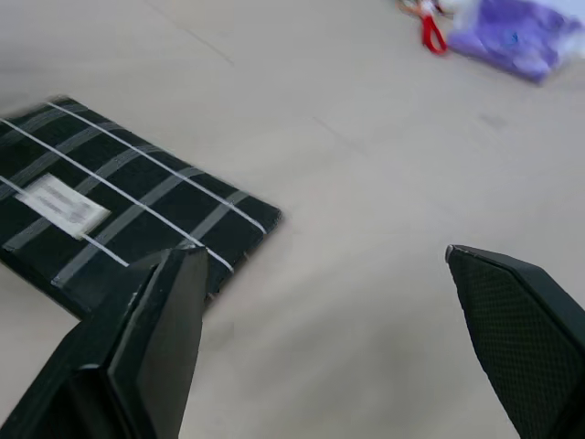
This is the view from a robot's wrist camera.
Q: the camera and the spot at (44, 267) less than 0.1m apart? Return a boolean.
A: false
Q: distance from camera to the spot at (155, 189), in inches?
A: Maybe 10in.
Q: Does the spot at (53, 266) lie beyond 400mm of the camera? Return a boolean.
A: false
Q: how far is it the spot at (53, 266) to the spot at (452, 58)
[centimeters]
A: It comes to 46cm.
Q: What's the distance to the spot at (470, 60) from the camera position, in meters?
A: About 0.43m.
